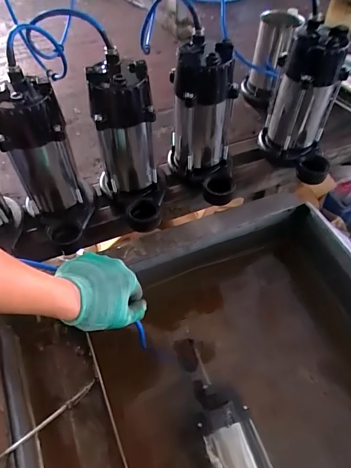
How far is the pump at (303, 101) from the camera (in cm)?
63.0
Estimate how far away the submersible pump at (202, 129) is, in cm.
59.5
